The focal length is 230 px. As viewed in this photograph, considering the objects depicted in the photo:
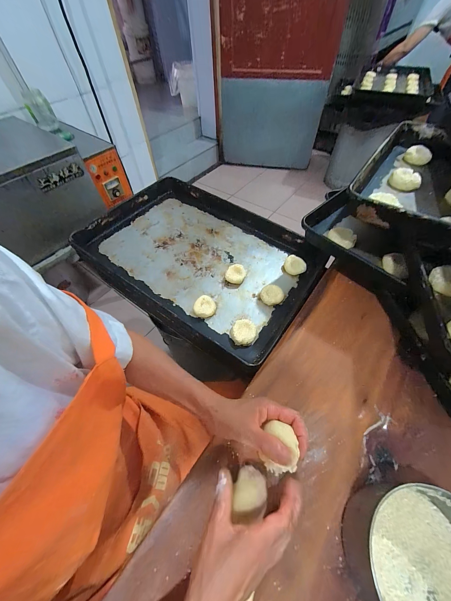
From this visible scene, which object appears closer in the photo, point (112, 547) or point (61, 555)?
point (61, 555)

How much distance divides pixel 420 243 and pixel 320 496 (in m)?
0.454

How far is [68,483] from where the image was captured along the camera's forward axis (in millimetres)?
226

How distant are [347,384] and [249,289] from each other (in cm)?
30.6

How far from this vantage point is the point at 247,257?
0.653 meters

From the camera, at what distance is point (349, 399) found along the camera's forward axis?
36.8 centimetres

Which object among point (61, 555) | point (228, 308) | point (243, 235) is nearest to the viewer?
point (61, 555)

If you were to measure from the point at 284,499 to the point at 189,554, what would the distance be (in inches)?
5.54

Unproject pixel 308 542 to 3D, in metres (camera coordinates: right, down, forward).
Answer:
(0.101, 0.295, 0.278)

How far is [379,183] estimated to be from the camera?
48.1cm

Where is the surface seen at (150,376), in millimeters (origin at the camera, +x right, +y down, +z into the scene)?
(-109, 110, 330)

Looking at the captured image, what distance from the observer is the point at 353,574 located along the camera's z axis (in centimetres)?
26.2

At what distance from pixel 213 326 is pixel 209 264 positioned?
0.188m

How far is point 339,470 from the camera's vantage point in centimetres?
31.5

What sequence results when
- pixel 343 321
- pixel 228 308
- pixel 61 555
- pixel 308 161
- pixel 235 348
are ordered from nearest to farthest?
pixel 61 555 → pixel 343 321 → pixel 235 348 → pixel 228 308 → pixel 308 161

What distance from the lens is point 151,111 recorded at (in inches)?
84.06

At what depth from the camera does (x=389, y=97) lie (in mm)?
1438

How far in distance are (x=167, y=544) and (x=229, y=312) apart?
1.290 ft

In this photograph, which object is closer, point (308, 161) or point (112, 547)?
point (112, 547)

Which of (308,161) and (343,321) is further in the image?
(308,161)

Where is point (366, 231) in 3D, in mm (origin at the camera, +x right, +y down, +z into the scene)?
(312, -151, 504)

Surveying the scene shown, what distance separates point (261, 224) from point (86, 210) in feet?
2.089

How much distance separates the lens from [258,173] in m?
2.235
